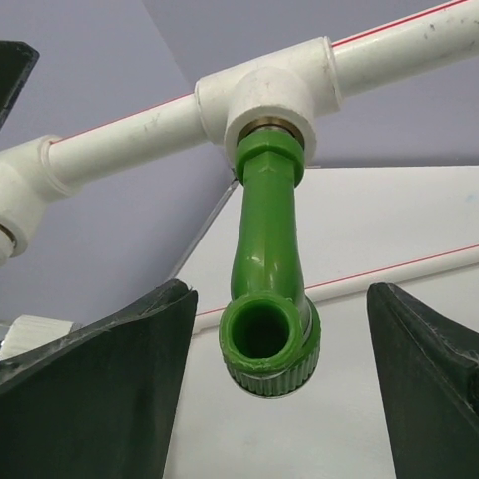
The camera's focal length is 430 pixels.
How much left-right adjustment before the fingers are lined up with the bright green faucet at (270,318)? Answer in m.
Left by 0.002 metres.

